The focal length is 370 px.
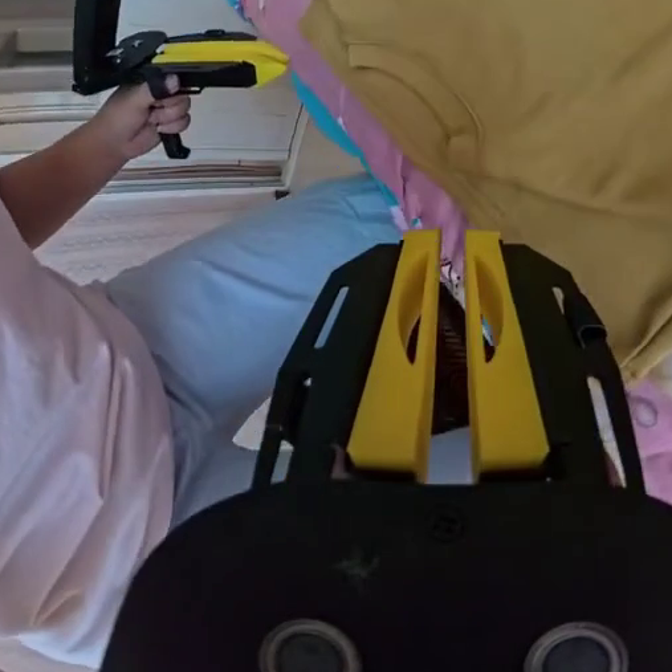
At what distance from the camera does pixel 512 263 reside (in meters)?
0.091

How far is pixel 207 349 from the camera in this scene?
342 millimetres

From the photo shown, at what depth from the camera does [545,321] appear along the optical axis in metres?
0.076

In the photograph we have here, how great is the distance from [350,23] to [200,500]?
1.378 ft

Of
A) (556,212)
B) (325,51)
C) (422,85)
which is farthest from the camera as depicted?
(325,51)

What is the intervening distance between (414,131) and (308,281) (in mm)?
182

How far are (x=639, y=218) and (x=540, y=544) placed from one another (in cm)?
14.7

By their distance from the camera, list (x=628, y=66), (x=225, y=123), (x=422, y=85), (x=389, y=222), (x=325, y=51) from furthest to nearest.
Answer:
(x=225, y=123) → (x=389, y=222) → (x=325, y=51) → (x=422, y=85) → (x=628, y=66)

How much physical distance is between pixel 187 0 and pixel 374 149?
1.167 metres

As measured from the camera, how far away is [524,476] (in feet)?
0.198

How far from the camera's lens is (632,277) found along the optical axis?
129 mm

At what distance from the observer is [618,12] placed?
0.087 m

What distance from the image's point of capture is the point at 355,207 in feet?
1.292

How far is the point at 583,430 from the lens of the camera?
0.059m

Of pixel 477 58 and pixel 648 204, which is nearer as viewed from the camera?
pixel 648 204

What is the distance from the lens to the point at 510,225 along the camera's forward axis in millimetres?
180

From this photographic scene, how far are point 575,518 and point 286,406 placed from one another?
5.7cm

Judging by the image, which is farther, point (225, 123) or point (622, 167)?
point (225, 123)

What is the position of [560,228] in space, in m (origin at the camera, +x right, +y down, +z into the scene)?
(0.109, -0.049, 0.155)

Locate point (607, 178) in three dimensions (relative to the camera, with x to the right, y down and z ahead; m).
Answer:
(0.119, -0.066, 0.124)

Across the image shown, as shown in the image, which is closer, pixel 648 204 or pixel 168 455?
pixel 648 204

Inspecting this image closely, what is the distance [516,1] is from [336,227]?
10.94 inches

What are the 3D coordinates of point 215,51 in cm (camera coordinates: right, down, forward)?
(-11.6, -21.7, 24.6)
